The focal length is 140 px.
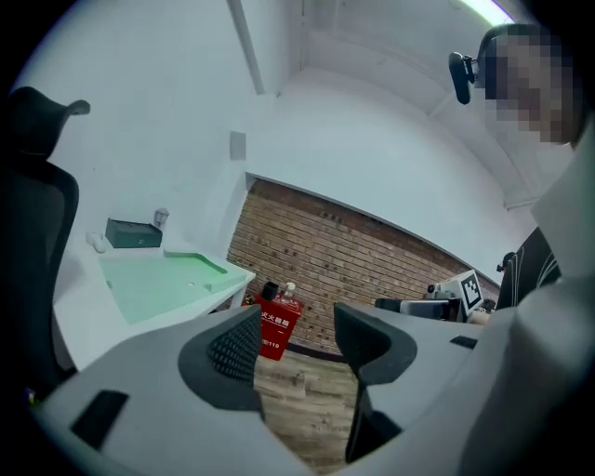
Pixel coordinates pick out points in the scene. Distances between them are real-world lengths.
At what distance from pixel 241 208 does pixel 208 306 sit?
1.01 m

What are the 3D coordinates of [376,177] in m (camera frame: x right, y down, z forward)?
(0.661, -0.495, 1.025)

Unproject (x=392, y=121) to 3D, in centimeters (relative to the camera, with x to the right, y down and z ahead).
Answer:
(97.3, -117.9, 102.3)

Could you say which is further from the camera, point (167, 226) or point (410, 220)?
point (410, 220)

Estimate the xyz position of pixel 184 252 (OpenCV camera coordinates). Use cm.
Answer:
(-54.8, 7.7, 57.1)

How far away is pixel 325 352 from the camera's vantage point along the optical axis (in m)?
1.13

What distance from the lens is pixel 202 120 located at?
1.949 ft

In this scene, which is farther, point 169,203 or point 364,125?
point 364,125

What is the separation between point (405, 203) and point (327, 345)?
148.4 centimetres

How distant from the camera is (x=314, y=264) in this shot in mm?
1163

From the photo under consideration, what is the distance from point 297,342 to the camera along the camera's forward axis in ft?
3.77

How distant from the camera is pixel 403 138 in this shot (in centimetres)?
101.7

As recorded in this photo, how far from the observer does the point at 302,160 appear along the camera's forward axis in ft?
3.44

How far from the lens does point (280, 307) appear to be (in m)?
0.96

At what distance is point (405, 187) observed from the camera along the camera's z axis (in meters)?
1.01

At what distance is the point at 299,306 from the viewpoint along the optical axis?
1.07m

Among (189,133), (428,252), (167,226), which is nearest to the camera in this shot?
(189,133)

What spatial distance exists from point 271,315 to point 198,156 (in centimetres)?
121.1

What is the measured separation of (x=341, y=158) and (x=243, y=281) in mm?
1132

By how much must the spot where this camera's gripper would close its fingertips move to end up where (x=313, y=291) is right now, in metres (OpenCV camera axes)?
(0.132, 0.419, 1.041)

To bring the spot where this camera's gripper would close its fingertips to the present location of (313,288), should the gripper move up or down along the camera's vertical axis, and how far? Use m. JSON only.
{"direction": "down", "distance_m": 0.394}

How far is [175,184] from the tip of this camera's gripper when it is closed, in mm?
952

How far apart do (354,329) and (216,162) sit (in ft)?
3.91

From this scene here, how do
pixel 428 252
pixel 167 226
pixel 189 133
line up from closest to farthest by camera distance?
1. pixel 189 133
2. pixel 167 226
3. pixel 428 252

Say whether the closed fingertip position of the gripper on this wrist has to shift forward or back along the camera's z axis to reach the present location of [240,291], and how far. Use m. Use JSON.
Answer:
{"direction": "forward", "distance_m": 0.639}

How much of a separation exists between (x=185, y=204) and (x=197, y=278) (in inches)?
23.19

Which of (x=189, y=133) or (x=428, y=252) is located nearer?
(x=189, y=133)
